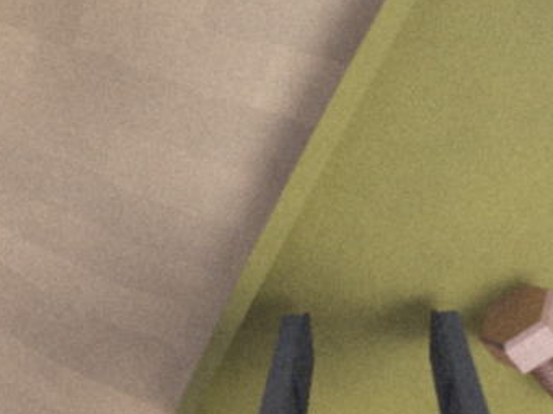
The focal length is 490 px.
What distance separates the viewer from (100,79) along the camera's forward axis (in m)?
0.153

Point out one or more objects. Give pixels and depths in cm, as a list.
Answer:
- bolt [534,338]: 12.3 cm

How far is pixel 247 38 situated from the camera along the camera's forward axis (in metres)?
0.137

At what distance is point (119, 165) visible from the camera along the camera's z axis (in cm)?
16.2

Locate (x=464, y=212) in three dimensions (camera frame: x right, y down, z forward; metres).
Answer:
(0.056, 0.002, 0.139)

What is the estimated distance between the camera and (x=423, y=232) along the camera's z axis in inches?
5.68

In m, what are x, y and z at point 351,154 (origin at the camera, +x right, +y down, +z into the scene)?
(0.022, -0.015, 0.140)

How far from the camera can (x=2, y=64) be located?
0.160 m

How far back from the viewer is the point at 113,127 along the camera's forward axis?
15.8 cm

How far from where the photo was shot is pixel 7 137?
17.0 centimetres

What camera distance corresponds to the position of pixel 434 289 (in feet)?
0.494
